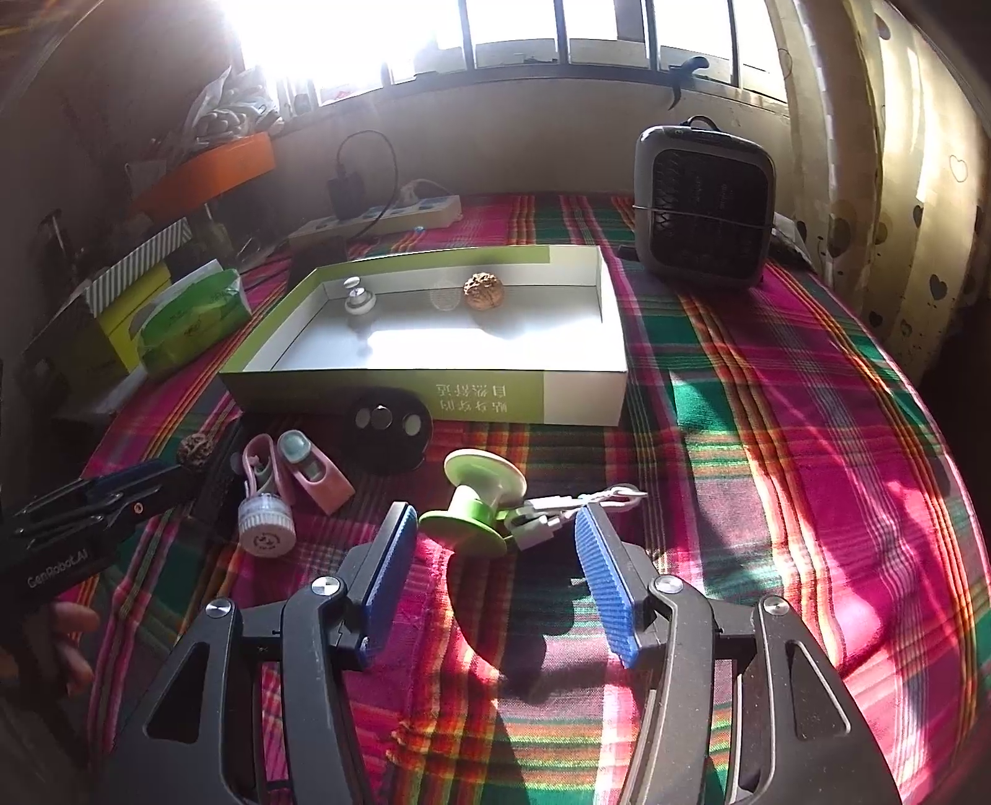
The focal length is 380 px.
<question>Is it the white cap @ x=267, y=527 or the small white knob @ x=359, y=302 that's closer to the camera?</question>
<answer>the white cap</answer>
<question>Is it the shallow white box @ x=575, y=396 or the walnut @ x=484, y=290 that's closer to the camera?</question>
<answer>the shallow white box</answer>
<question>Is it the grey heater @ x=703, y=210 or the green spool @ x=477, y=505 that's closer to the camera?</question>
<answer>the green spool</answer>
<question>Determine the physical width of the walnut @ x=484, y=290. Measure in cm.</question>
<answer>around 2.7 cm</answer>
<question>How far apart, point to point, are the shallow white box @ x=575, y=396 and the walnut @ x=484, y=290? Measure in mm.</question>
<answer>around 117 mm</answer>
